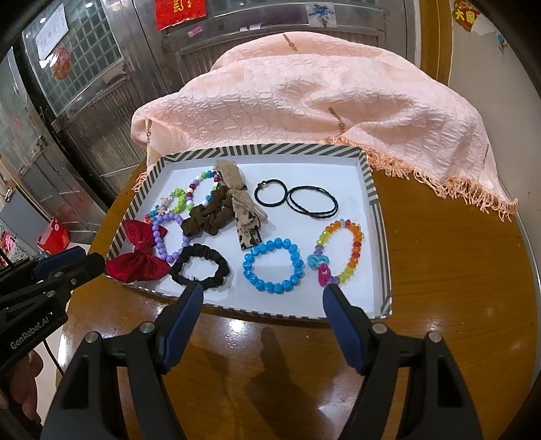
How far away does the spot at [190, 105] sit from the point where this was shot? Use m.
0.311 m
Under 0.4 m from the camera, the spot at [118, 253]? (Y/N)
Y
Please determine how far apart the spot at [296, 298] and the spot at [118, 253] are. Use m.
0.244 m
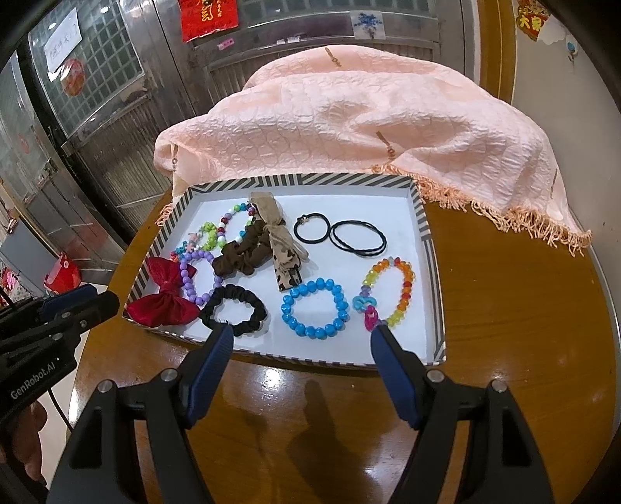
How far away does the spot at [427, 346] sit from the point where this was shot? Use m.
0.183 m
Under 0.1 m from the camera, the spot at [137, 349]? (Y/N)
N
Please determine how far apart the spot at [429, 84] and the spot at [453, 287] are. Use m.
0.329 m
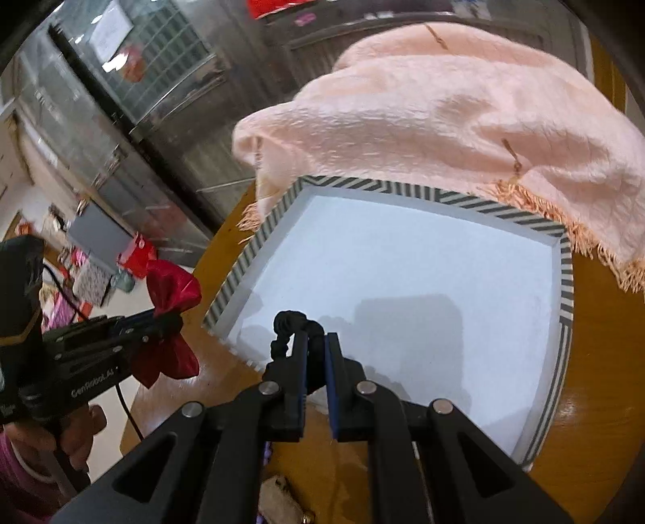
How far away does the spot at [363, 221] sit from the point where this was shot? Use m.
0.278 m
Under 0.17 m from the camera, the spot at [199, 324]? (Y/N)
N
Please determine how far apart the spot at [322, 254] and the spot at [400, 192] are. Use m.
0.113 m
